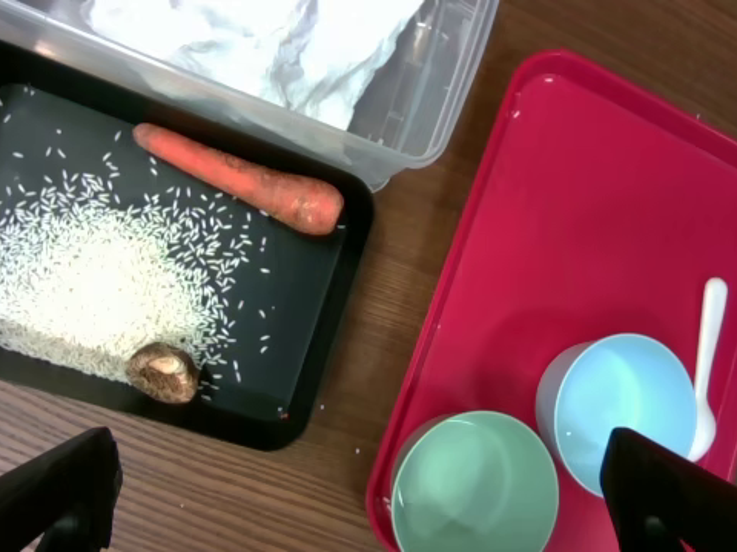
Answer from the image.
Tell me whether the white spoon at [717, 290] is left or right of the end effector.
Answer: right
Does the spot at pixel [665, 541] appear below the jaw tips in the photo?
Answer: yes
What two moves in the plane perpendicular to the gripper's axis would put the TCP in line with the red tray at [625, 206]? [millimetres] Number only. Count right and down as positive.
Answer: [+219, +57]
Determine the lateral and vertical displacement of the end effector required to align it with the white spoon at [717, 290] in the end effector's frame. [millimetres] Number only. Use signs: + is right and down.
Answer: [+304, +125]
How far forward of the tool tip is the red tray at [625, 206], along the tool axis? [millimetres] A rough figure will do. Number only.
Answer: 330
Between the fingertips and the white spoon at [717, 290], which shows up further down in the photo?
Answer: the fingertips
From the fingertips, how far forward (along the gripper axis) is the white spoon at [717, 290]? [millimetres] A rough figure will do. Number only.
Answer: 306
